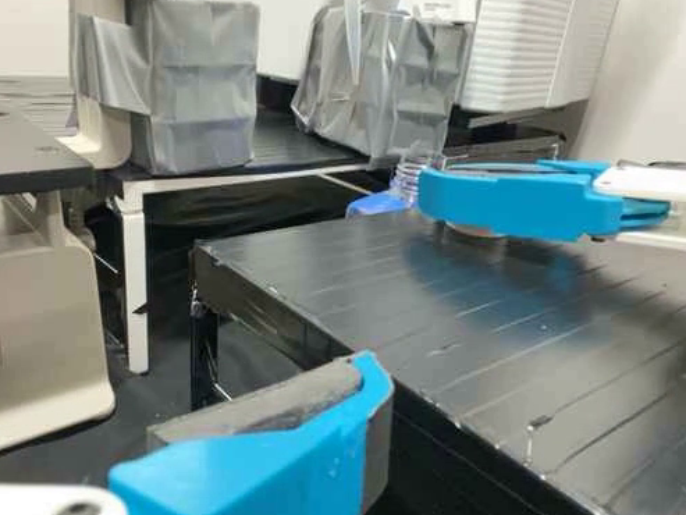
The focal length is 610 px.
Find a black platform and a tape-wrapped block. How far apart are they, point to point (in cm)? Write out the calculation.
Black platform: pixel (567, 485), depth ≈ 17.1 cm
Tape-wrapped block: pixel (400, 103), depth ≈ 49.2 cm
Offset across the image ≈ 20.6 cm
Depth offset = 49.2 − 17.1 = 32.1 cm
Total distance = √(offset across the image² + depth offset²) = √(20.6² + 32.1²) = 38.1 cm
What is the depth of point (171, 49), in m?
0.379
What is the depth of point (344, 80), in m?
0.516
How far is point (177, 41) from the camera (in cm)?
37.9
